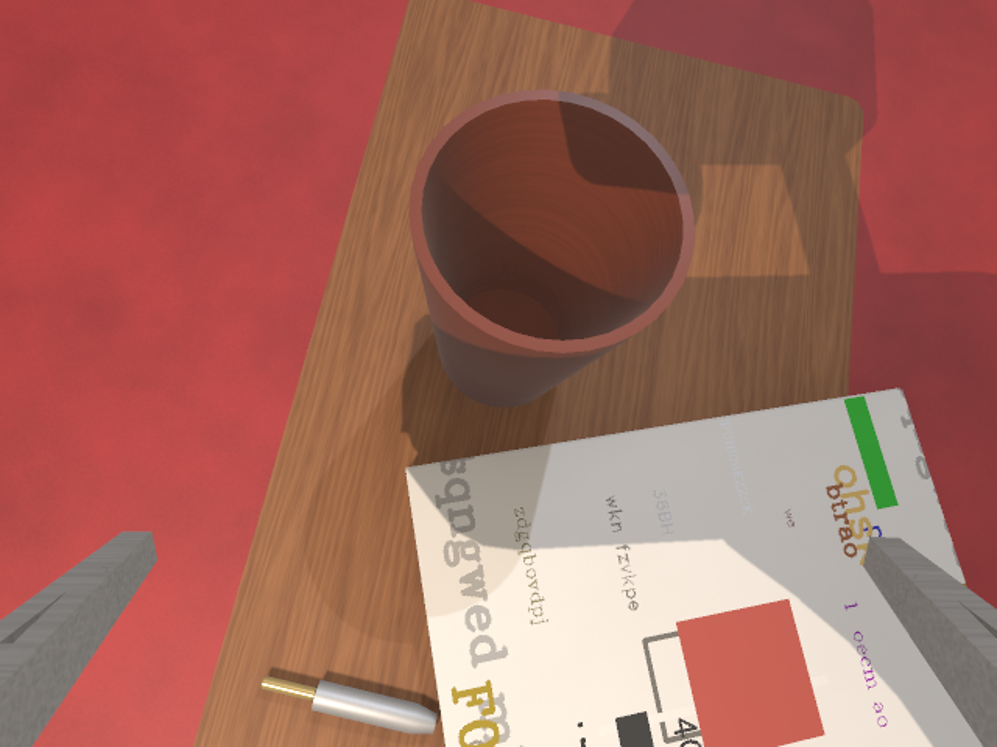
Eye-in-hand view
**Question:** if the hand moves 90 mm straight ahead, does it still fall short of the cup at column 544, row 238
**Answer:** Yes

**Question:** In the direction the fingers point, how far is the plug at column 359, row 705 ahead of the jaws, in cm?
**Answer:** 8.2

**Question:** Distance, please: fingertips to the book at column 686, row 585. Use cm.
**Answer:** 15.9

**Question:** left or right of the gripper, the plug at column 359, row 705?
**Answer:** left

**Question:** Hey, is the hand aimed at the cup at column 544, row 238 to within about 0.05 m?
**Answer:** Yes

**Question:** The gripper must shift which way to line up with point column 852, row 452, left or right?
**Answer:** right

